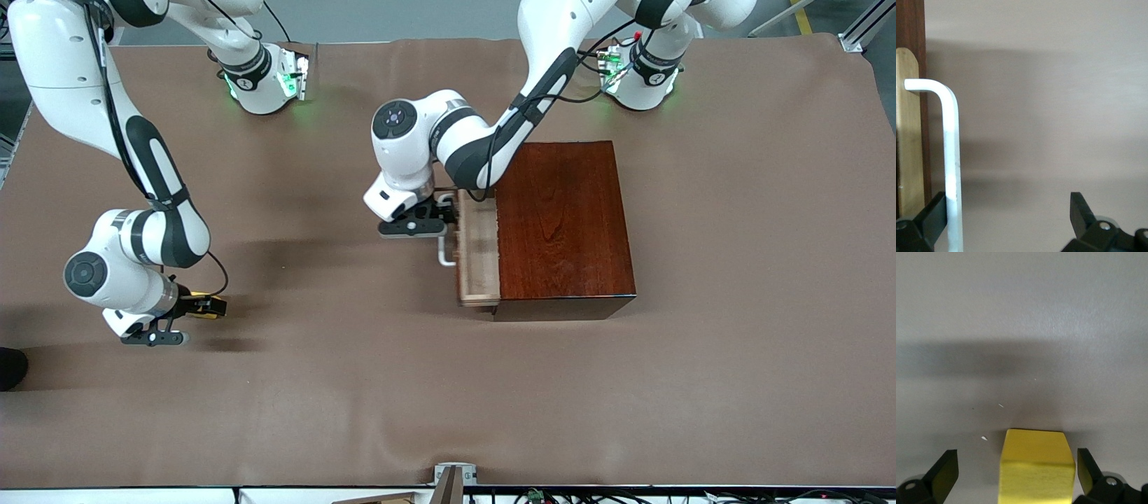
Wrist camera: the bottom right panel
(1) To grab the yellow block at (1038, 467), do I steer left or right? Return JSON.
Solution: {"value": "right"}
